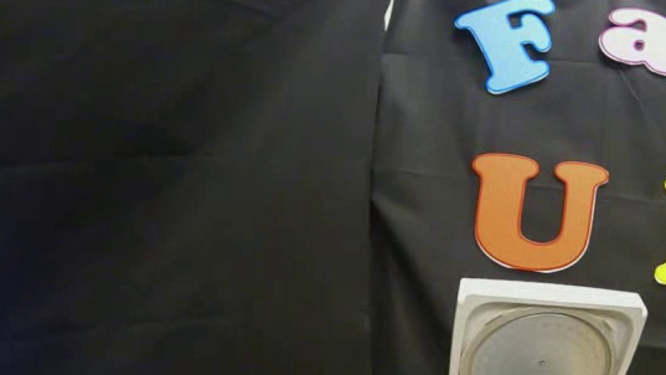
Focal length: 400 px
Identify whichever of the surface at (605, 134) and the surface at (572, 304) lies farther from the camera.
That's the surface at (605, 134).
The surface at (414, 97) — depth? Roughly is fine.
I'd estimate 100 centimetres.
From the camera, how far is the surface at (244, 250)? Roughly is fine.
I'd estimate 75 centimetres.
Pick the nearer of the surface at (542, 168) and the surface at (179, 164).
The surface at (179, 164), I think.
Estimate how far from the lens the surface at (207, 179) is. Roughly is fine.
I'd estimate 71 centimetres.
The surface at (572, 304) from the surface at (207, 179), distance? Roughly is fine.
Estimated: 63 centimetres.
